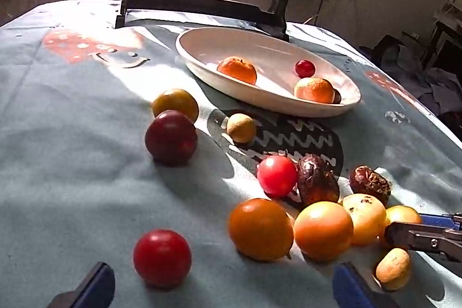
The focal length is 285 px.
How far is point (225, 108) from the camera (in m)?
0.285
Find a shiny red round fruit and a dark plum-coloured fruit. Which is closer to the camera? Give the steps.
Shiny red round fruit: at (161, 264), depth ≈ 12.9 cm
Dark plum-coloured fruit: at (171, 137), depth ≈ 19.6 cm
Comparison: 12.9 < 19.6
Answer: shiny red round fruit
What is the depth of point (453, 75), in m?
1.029
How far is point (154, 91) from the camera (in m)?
0.280
